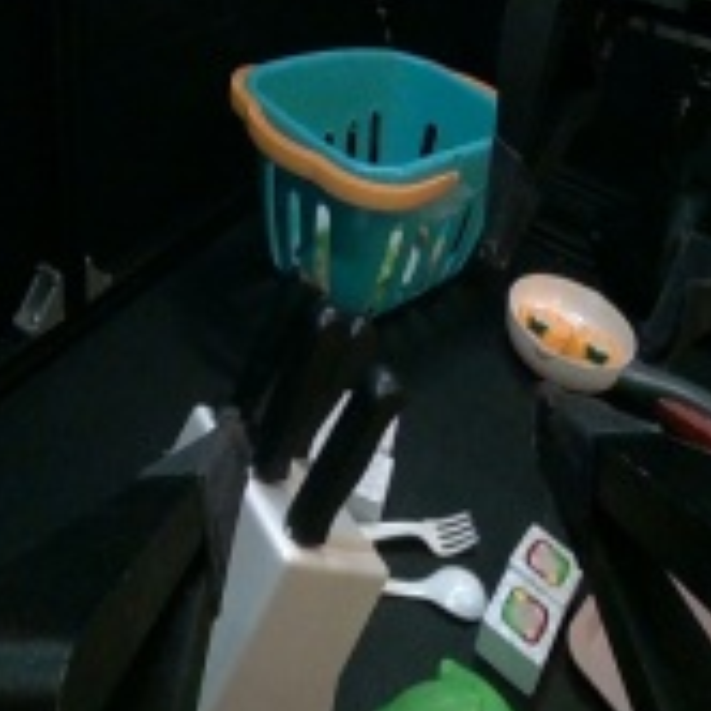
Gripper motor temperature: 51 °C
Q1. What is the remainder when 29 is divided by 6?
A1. The remainder is 5, because 6 times 4 is 24 and 29 minus 24 is 5.

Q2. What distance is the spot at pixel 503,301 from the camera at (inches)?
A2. 25.4

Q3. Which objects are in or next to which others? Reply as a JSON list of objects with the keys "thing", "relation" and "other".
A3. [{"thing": "black-handled knives", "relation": "in", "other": "white knife block"}, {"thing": "white fork", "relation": "next to", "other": "white spoon"}]

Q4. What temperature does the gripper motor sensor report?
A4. 51 °C

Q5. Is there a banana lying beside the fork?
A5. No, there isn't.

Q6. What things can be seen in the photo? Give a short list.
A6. Basket, knife block with black-handled knives, toy pan, fork, spoon, small white box, green object

